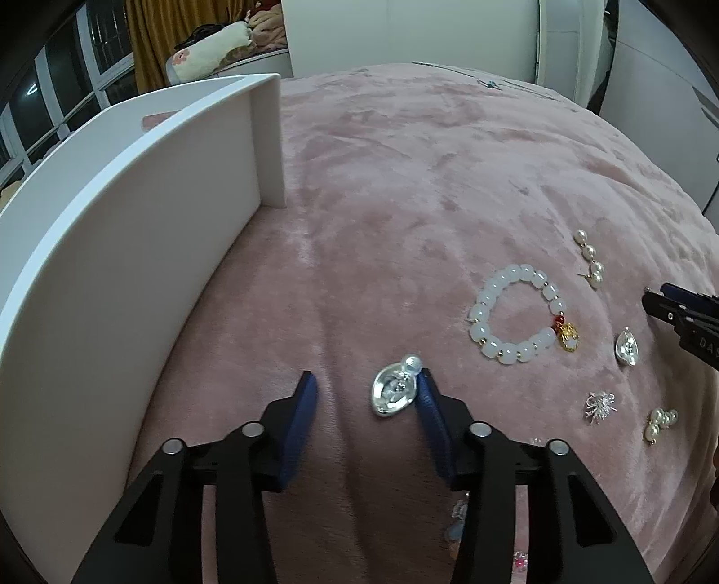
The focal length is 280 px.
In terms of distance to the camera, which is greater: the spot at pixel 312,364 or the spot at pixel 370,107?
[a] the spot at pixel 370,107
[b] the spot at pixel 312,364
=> a
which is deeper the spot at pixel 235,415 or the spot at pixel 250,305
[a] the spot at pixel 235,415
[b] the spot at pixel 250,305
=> b
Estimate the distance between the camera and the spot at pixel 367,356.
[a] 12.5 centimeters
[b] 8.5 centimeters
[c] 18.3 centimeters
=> a
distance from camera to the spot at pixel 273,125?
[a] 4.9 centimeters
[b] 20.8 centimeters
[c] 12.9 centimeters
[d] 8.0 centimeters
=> c
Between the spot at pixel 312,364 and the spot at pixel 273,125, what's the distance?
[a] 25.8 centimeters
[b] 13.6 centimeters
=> b
